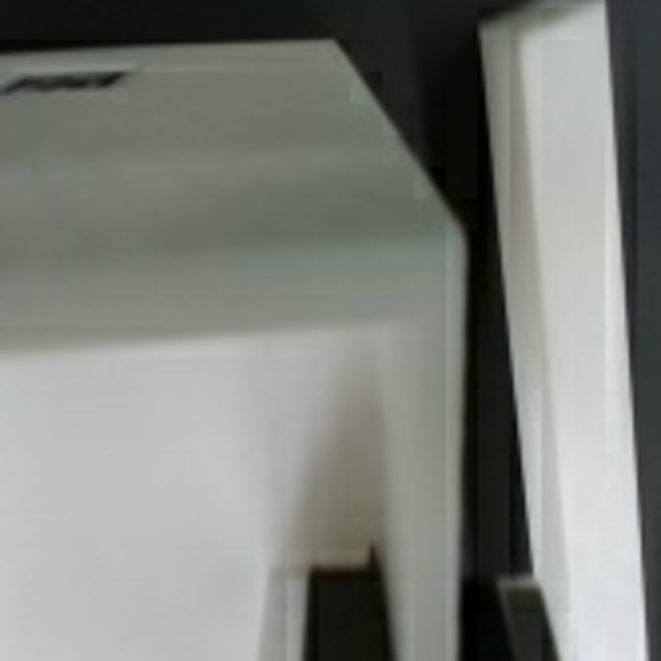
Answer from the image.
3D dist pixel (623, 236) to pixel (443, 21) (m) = 0.066
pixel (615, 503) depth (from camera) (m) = 0.164
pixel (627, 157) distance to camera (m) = 0.178
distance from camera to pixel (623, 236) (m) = 0.182
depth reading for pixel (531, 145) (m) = 0.146
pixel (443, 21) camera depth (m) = 0.167
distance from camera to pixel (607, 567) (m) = 0.168
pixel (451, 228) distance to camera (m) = 0.178
